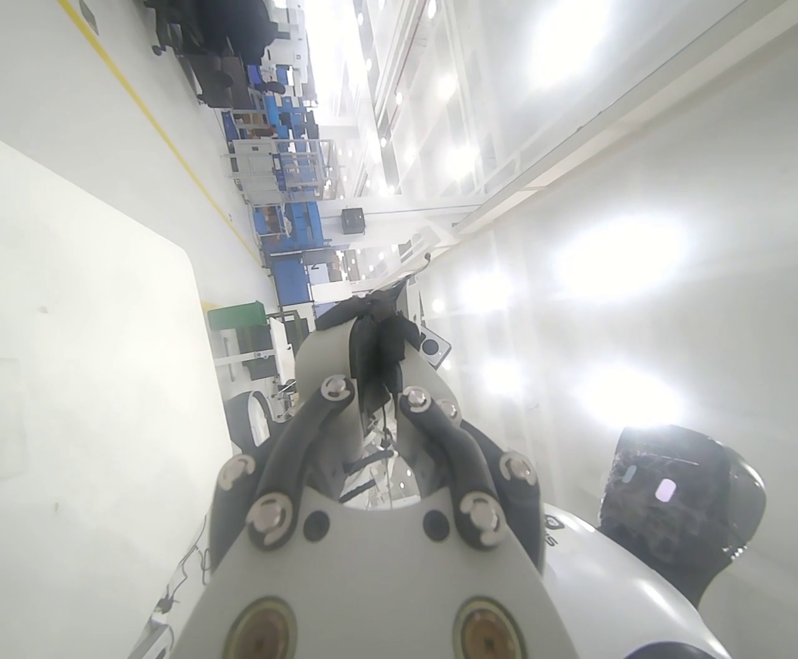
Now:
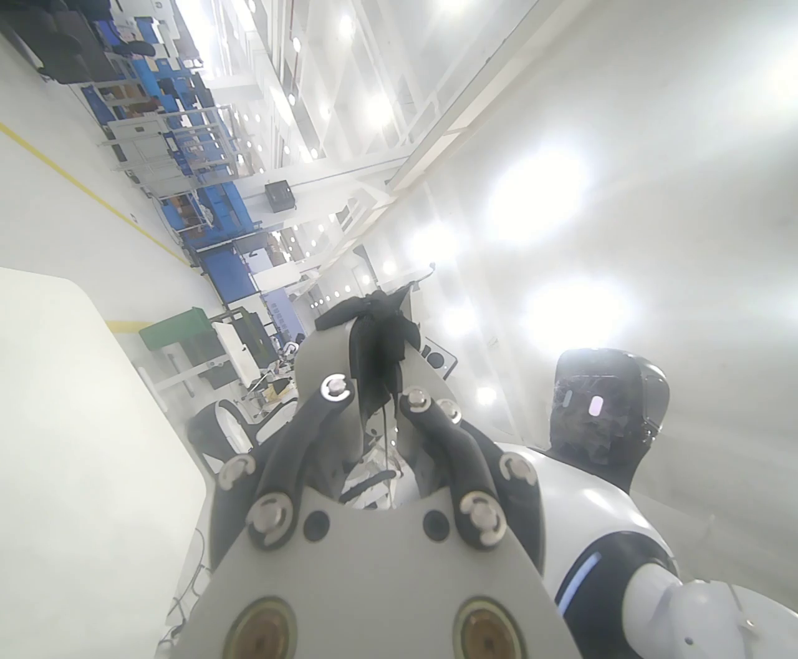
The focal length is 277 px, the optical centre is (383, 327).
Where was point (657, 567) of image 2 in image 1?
out of view
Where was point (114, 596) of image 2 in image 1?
[145, 528]
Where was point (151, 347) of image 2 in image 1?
[213, 327]
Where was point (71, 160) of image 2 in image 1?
[198, 164]
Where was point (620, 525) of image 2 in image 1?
[684, 636]
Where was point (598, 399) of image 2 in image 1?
[670, 483]
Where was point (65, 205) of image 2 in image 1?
[184, 197]
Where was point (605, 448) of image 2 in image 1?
[672, 543]
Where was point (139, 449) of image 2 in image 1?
[194, 405]
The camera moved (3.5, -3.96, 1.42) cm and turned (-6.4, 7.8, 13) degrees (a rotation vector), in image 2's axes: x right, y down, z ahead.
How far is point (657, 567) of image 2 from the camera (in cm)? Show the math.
Match in image 1: out of view, so can't triangulate
Estimated depth ≈ 33.1 cm
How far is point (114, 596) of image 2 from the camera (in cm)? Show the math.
Match in image 1: (145, 528)
Lens distortion: small
Corrected for the turn = (145, 528) rotated by (6.4, -7.8, -13) degrees = (149, 557)
Parallax in y = 557 - 596 = -39 px
Pixels from centre = 557 - 327 = 230 px
Depth = (focal length × move down - pixels from centre × move ahead) / parallax = (277 × (-3.96) - 230 × 1.42) / (-39) = (-1096.92 - 326.6) / (-39) = -1423.52 / (-39) = 36.5 cm
